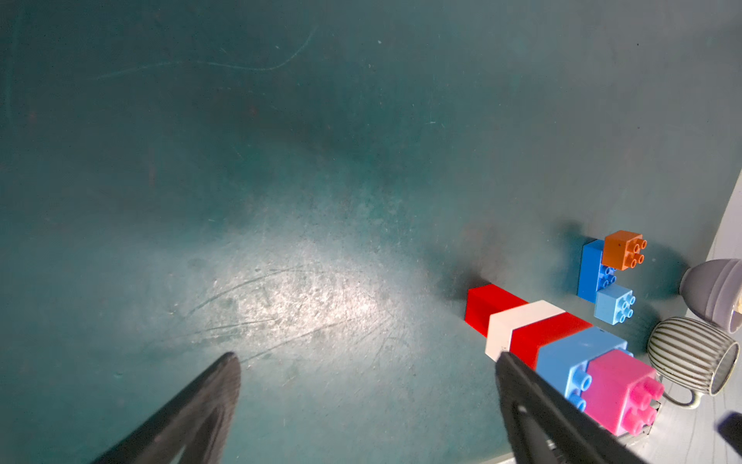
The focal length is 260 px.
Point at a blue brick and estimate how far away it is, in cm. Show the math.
Location: (614, 300)
Opposite edges: (611, 324), (618, 285)
Size in the image = √((618 − 611)² + (324 − 285)²) = 40 px
Real size ≈ 4.2 cm
Distance = focal length × real size / size in the image = 260 × 4.2 / 40 = 27.3 cm
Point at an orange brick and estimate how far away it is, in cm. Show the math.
Location: (624, 245)
Opposite edges: (620, 269), (627, 231)
Size in the image = √((627 − 620)² + (269 − 231)²) = 39 px
Real size ≈ 3.9 cm
Distance = focal length × real size / size in the image = 260 × 3.9 / 39 = 26.0 cm
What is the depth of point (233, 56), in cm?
13.0
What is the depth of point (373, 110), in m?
0.166
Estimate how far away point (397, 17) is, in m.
0.160
